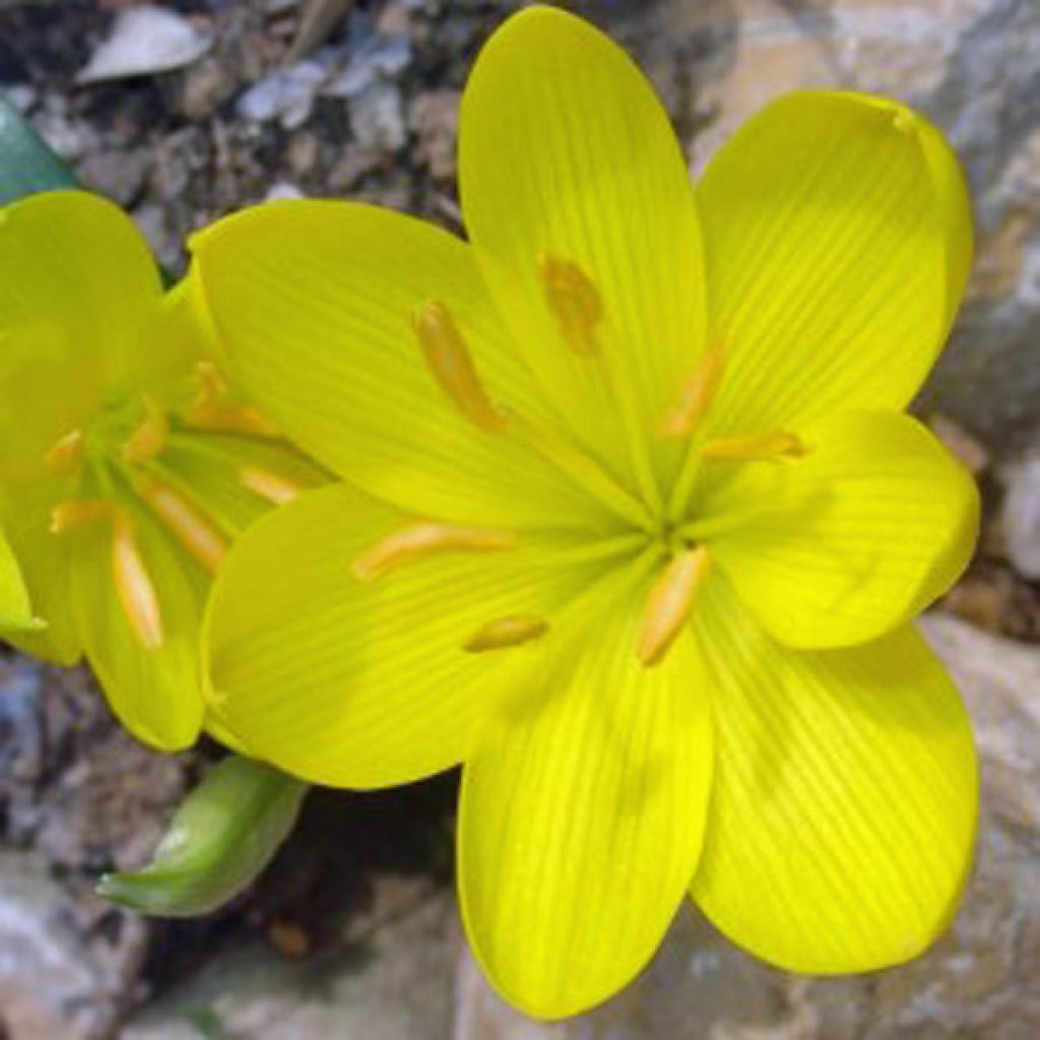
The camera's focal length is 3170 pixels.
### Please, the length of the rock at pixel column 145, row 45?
1.2 cm.

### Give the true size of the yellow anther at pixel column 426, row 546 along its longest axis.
1.0 cm.

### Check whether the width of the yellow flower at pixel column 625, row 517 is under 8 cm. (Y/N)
Y.

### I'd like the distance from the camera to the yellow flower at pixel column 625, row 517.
20.7 cm.

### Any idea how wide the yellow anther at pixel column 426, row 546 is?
0.2 cm.

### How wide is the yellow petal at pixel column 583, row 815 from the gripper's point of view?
1.5 cm.

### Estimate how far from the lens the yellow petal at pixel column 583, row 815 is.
20.1 cm.

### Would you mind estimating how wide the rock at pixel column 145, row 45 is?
0.6 cm.

